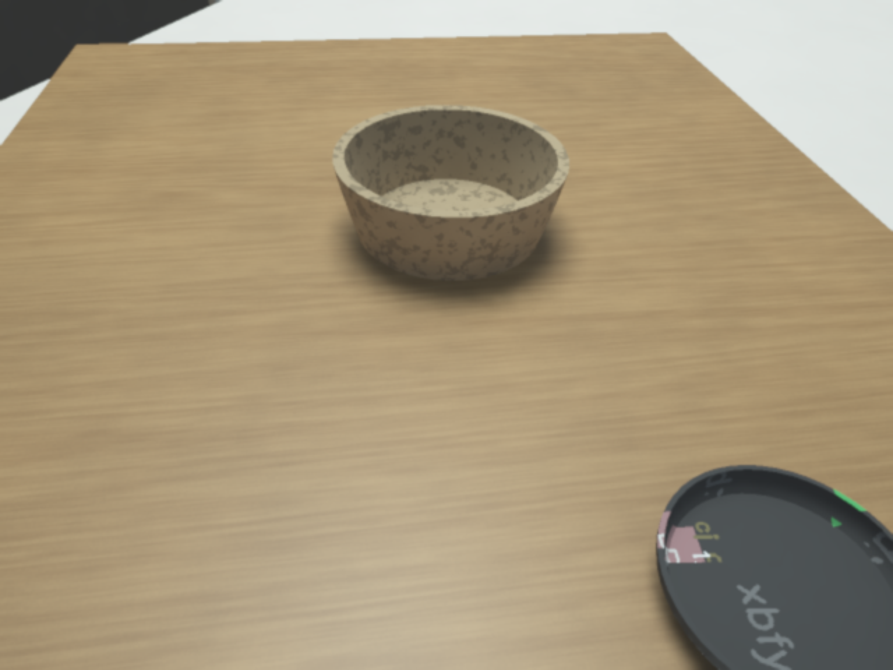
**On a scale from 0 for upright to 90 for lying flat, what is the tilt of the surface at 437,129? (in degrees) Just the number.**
12

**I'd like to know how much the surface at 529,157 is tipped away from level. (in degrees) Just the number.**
78

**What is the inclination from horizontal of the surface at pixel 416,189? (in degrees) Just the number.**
2

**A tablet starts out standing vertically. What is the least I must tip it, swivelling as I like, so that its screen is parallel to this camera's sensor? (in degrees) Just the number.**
42

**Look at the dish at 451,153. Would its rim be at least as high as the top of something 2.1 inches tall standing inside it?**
no

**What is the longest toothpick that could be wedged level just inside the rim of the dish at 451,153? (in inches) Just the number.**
3.4

